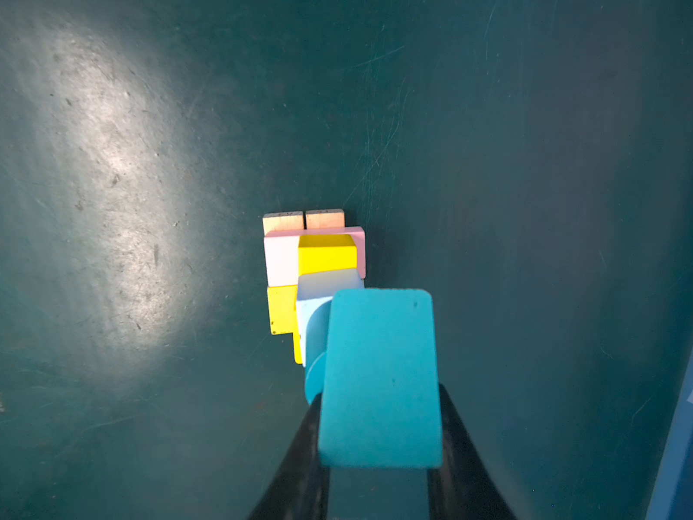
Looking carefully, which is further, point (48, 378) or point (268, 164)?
point (48, 378)

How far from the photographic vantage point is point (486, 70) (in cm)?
18.5

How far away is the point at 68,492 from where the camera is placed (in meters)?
0.24

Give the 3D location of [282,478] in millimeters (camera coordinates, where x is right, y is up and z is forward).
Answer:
(-13, -44, 67)

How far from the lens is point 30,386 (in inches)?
8.46

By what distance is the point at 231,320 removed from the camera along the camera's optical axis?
0.713ft

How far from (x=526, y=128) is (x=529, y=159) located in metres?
0.02

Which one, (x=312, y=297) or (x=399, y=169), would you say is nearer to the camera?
(x=312, y=297)

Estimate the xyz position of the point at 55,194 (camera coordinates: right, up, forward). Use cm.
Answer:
(-16.9, 3.7, 18.2)

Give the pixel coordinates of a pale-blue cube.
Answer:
[324, 289]

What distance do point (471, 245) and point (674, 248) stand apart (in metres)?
0.21

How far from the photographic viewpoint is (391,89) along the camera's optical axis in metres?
0.18

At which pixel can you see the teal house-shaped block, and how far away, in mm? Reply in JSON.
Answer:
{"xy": [378, 378], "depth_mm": 71}

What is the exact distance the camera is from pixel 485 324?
0.24 m

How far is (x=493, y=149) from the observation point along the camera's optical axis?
20.2 centimetres

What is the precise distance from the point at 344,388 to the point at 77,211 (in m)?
0.20

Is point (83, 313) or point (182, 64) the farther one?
point (83, 313)

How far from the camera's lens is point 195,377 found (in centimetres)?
22.7

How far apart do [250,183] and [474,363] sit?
0.750 ft
